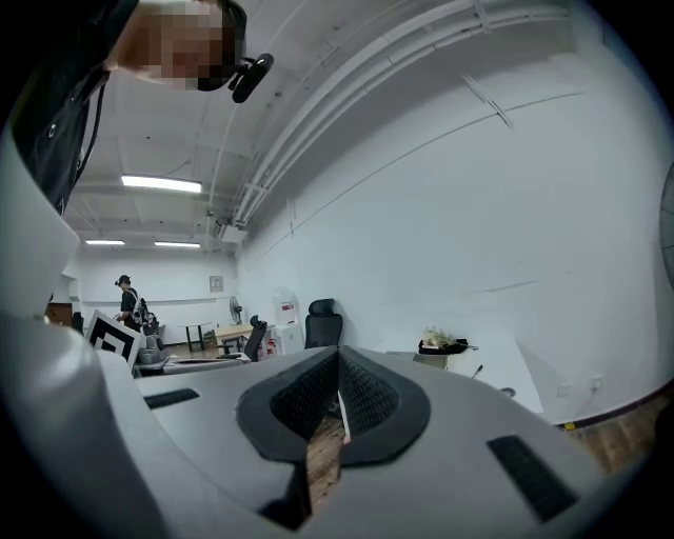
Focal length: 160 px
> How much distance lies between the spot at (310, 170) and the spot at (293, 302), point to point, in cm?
Around 183.5 centimeters.
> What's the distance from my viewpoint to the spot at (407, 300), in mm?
Around 1071 millimeters.
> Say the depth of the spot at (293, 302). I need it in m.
Around 2.085 meters.
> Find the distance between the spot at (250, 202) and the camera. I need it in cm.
Around 244.3 centimeters.
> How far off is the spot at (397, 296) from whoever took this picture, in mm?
Around 1124 millimeters.
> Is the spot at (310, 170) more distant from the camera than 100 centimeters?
Yes.
